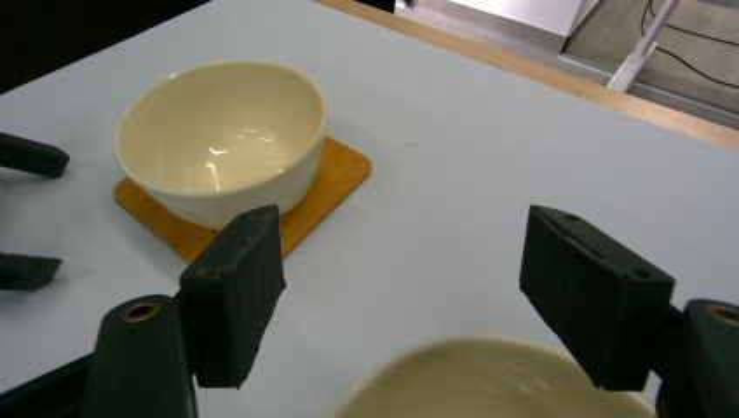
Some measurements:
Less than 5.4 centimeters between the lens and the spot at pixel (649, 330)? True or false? False.
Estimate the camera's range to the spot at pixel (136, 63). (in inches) 15.0
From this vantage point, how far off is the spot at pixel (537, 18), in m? 1.660
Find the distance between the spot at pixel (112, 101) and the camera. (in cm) 33.9
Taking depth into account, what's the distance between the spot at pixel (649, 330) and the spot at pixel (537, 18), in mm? 1943
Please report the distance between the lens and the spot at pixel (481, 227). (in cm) 25.5
